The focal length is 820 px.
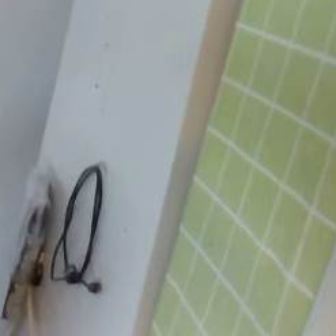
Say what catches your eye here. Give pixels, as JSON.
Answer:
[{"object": "black cable", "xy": [82, 223]}]

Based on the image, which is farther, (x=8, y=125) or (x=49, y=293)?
(x=8, y=125)

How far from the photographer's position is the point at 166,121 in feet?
2.405

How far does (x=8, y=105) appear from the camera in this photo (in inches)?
58.73

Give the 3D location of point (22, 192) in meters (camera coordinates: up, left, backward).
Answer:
(-0.045, 0.264, -1.547)

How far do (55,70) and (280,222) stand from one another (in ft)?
3.451

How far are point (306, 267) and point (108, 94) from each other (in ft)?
1.741

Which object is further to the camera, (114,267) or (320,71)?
(114,267)

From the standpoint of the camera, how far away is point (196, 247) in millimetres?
597

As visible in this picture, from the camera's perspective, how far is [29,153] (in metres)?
1.529

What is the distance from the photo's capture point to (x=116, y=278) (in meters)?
0.777

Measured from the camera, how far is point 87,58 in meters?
1.064

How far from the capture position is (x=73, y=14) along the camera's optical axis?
1.199 meters

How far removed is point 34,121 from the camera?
4.954 ft

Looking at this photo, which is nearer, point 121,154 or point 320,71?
point 320,71

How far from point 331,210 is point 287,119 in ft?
0.290

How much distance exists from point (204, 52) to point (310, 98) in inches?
8.97

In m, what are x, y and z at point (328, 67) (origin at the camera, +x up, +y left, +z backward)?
(0.058, -0.091, -0.464)
